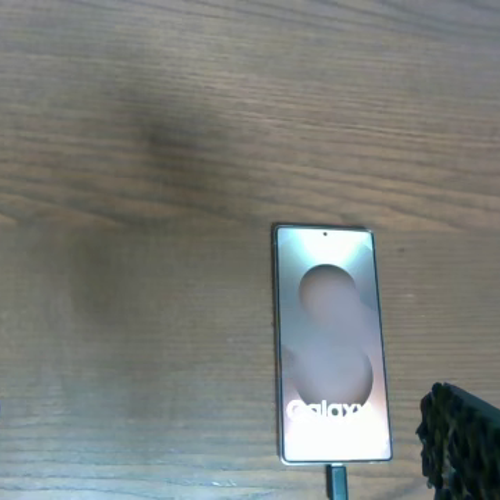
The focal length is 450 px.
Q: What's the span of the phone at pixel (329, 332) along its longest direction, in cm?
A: 16.2 centimeters
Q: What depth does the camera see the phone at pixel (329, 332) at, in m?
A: 0.318 meters
